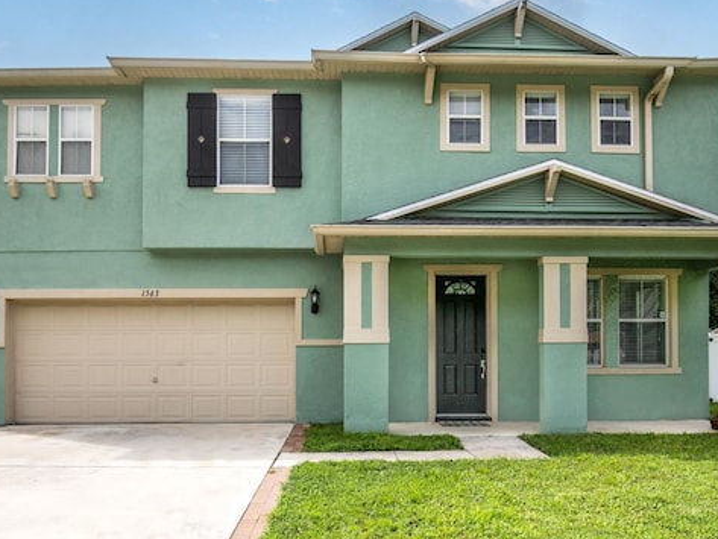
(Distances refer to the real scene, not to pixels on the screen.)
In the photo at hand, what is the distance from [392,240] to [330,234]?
0.95 m

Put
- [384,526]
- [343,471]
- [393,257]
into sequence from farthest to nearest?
1. [393,257]
2. [343,471]
3. [384,526]

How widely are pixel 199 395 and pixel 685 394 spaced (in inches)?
341

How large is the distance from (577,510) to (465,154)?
653cm

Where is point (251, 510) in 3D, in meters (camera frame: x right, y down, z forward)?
(-1.03, 2.30, 5.60)

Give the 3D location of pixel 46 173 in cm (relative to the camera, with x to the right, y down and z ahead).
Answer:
(-560, -171, 1069)

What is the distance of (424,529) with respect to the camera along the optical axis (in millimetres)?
4831

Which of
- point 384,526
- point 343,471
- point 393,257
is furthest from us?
point 393,257

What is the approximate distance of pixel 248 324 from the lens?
10.8 metres

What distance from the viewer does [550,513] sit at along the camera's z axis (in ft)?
17.0

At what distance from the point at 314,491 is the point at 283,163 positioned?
19.8 feet

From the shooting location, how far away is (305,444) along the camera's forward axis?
336 inches

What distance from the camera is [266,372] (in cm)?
1069

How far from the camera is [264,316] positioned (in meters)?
10.8

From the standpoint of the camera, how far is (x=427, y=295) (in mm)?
10077

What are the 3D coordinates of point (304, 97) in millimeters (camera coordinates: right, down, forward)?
(-964, -3029, 10493)

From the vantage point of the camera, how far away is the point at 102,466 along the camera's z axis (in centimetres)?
744

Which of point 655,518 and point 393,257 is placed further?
point 393,257

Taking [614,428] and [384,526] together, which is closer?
[384,526]

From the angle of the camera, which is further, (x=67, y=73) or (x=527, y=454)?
(x=67, y=73)

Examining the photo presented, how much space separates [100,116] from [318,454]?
721 cm

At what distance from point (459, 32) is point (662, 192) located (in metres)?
4.56

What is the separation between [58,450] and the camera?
8.42 meters
